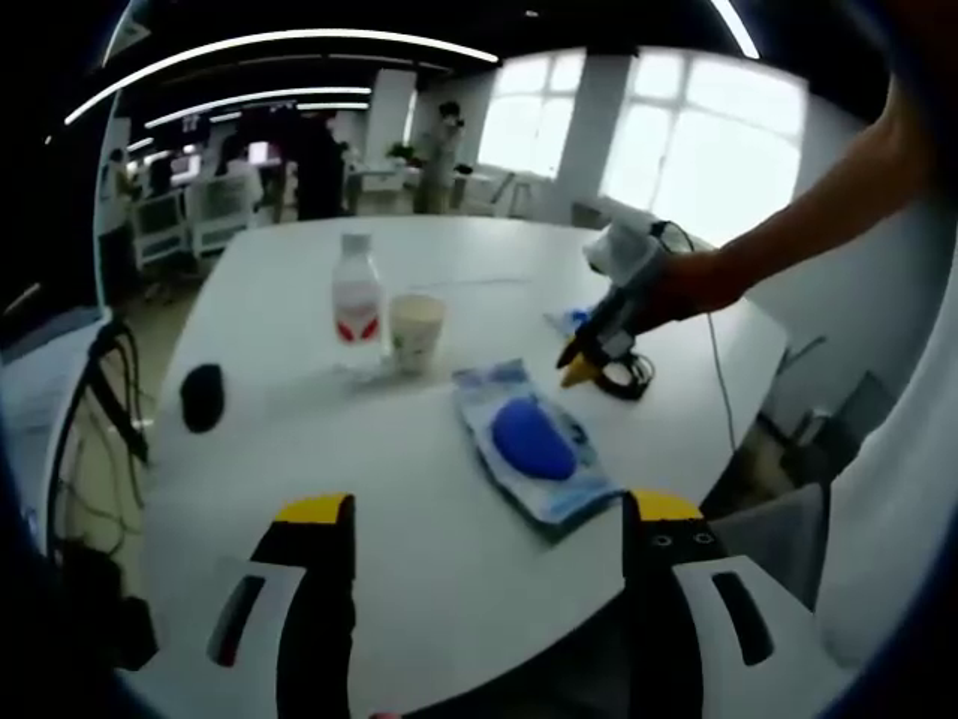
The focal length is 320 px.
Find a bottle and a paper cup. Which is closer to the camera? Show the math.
Bottle: at (357, 291), depth ≈ 28.9 cm
Paper cup: at (416, 315), depth ≈ 34.9 cm
Comparison: 28.9 < 34.9
Closer: bottle
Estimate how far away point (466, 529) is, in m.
0.24
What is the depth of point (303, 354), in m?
0.37
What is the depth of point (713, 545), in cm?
6.2
